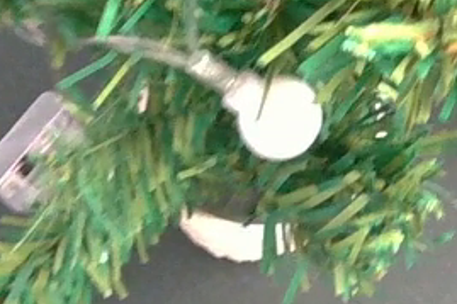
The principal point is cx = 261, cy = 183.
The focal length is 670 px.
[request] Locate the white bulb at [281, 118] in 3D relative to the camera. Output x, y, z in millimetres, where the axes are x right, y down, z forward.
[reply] (3, -12, 123)
